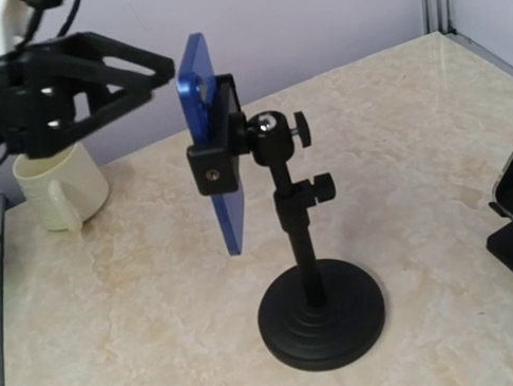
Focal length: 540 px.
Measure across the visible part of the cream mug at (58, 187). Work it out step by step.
True size ≈ 9.4 cm
Edge pixels: (30, 204), (95, 165)
Apparent size = √((95 - 30)² + (204 - 165)²) = 76 px
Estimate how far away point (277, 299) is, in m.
0.48
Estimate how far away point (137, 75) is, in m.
0.32
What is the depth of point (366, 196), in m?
0.57
